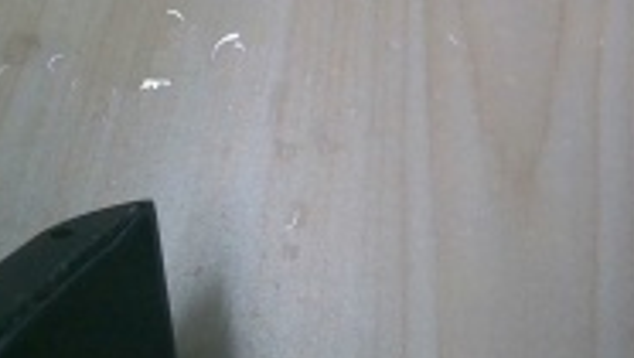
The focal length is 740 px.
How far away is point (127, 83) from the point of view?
0.123 meters

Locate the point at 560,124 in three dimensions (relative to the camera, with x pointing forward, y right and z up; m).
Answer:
(0.108, 0.037, 0.008)

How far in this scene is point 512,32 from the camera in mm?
117

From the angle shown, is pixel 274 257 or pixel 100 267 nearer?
pixel 100 267

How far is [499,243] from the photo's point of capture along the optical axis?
0.101 meters

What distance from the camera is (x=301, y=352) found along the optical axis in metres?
0.099

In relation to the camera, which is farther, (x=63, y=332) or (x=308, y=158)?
(x=308, y=158)

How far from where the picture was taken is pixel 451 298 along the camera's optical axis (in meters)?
0.099

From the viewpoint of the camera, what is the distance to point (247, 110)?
11.8cm

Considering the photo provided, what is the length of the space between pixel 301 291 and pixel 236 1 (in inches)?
2.06

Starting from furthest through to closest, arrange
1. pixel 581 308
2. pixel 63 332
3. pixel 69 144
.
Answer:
pixel 69 144
pixel 581 308
pixel 63 332

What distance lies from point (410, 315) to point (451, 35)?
47 millimetres

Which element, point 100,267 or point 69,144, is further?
point 69,144

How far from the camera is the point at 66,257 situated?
0.075m

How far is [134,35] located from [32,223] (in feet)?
0.112

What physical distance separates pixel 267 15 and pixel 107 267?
0.061m

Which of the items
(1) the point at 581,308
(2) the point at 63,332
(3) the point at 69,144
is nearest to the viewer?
(2) the point at 63,332

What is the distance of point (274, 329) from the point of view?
0.101 m

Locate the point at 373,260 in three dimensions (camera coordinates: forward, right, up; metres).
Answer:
(0.103, 0.008, -0.011)

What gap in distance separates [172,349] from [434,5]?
6.7cm

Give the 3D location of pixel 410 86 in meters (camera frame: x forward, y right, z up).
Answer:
(0.115, 0.015, 0.014)

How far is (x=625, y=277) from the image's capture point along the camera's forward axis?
3.78 inches
